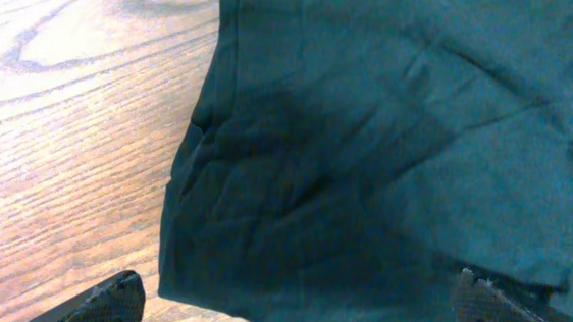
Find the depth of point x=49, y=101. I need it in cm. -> 26.7
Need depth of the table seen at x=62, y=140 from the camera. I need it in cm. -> 25.7
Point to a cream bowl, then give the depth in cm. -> not visible
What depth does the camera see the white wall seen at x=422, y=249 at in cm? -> not found
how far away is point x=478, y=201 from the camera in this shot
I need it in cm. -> 20.7
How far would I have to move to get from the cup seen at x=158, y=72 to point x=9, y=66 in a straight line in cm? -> not in the image
